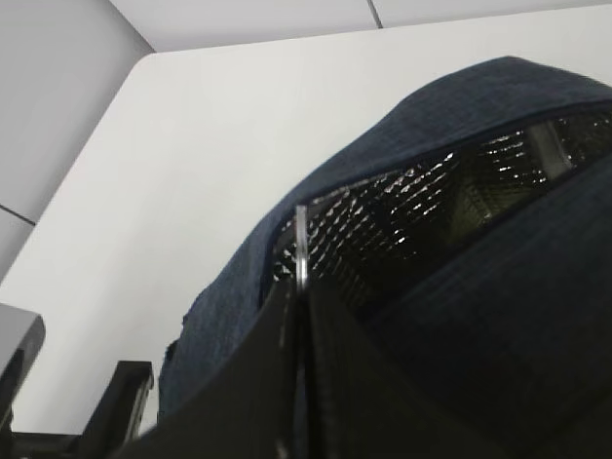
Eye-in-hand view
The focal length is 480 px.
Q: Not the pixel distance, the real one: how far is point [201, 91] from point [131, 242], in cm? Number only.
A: 21
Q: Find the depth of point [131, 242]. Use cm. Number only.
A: 52
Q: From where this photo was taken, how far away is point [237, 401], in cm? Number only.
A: 7
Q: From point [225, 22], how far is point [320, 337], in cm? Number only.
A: 57
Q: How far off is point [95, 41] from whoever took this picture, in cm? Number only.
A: 67
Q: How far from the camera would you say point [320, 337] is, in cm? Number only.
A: 9
